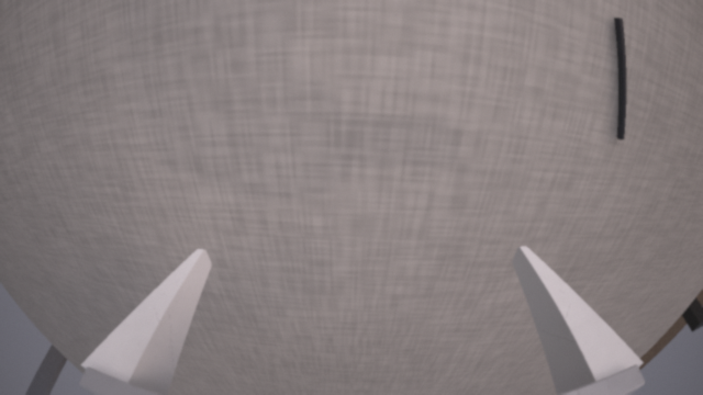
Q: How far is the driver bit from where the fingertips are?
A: The gap is 0.16 m.
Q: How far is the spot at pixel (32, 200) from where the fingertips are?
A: The gap is 0.30 m.
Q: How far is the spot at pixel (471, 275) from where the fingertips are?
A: The gap is 0.12 m.
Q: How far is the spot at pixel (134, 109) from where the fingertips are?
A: The gap is 0.14 m.
